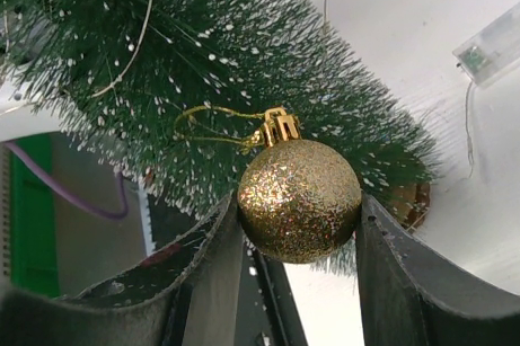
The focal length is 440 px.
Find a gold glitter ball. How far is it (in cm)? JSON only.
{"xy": [299, 191], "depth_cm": 12.2}
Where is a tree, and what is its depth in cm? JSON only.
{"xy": [139, 8], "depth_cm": 13.2}
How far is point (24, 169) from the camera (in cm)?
56.5
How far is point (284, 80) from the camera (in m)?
0.159
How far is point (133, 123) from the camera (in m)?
0.142
